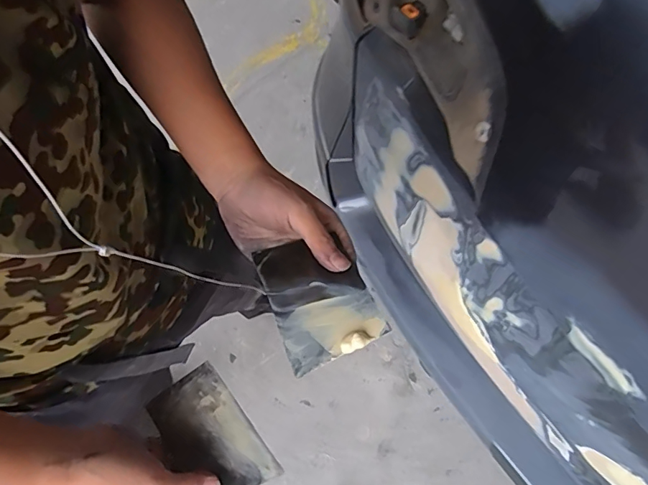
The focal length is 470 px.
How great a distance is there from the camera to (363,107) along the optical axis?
0.621 m

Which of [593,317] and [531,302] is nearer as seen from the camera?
[593,317]

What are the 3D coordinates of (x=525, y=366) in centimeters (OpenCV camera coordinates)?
(25.4, 15.7, 58.7)

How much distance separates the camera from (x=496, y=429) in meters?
0.728

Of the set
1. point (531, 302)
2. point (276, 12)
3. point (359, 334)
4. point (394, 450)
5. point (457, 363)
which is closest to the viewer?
point (359, 334)

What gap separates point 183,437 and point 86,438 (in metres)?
0.088

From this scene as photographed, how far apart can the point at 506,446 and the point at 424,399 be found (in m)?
0.539

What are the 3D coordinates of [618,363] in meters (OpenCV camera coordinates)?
(0.236, 0.097, 0.373)

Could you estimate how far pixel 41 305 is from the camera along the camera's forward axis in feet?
1.094

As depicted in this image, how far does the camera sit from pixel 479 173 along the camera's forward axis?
0.432m

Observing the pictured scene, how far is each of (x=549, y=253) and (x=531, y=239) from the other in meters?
0.019

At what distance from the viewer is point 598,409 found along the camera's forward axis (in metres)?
0.527

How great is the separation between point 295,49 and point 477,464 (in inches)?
55.21

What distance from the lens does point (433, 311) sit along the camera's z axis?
0.763 metres

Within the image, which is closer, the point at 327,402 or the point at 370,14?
the point at 370,14

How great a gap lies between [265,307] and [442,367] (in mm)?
561

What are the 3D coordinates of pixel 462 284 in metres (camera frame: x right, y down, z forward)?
(0.173, 0.053, 0.584)

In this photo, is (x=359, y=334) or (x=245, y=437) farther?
(x=245, y=437)

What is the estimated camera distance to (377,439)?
1.230 metres

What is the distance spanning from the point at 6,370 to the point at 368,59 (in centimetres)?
51.1

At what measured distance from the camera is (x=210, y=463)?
0.440 metres

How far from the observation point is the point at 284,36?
1.649 m

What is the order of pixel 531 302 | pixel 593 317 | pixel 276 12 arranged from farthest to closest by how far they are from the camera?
pixel 276 12
pixel 531 302
pixel 593 317
